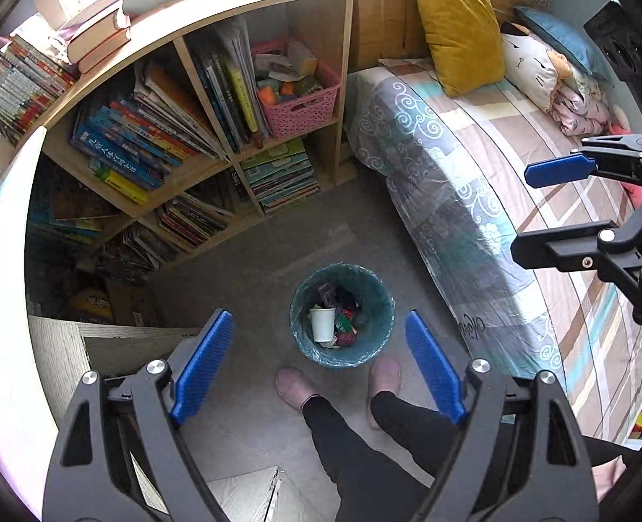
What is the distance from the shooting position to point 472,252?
51.8 centimetres

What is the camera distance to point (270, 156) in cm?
69.2

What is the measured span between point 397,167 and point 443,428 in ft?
2.09

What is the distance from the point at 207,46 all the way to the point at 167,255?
0.70 metres

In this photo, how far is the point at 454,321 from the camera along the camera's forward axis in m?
0.84

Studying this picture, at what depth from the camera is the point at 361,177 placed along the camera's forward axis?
0.97 m

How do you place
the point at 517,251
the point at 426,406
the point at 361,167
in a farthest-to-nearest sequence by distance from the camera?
the point at 361,167 → the point at 426,406 → the point at 517,251

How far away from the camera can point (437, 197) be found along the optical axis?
0.55 metres

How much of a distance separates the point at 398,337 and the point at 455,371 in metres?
0.82

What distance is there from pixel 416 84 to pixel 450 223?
0.37 m

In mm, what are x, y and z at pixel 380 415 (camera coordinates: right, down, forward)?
(166, 432, 615)

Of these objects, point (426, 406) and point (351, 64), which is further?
point (426, 406)

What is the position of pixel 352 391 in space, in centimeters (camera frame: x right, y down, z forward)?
(10.4, 43.6, 78.4)

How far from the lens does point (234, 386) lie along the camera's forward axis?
2.548ft

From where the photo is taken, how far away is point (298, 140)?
0.71 m

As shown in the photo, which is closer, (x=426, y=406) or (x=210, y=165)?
(x=210, y=165)

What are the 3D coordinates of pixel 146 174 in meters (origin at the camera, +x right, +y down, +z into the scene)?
(-0.408, -0.196, 0.480)

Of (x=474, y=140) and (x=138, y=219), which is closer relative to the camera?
(x=474, y=140)

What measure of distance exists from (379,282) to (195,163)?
1.749 feet

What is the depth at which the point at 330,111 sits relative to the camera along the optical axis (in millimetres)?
546

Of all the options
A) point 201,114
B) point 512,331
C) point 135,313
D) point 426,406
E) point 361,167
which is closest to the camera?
point 201,114

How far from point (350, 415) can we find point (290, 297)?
46.3 cm

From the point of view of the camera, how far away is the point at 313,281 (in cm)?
62.3
